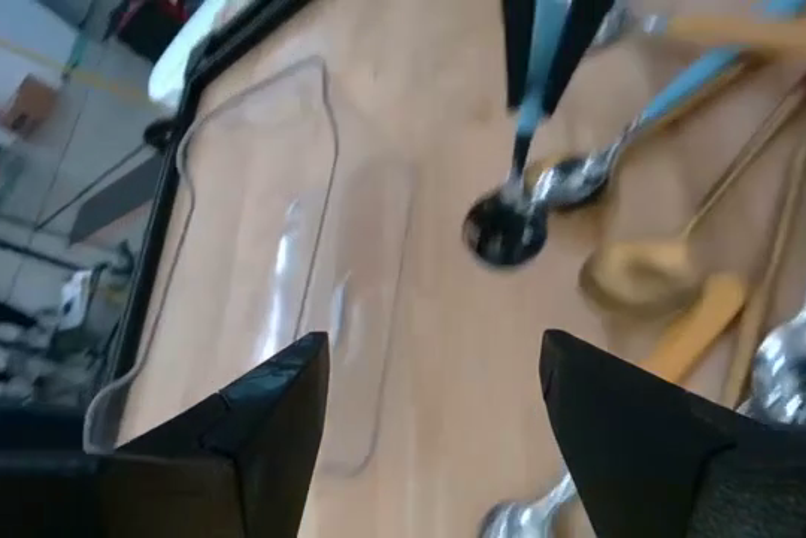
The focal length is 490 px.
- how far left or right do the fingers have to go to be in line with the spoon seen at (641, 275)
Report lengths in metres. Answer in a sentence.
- I'd say 0.103 meters right.
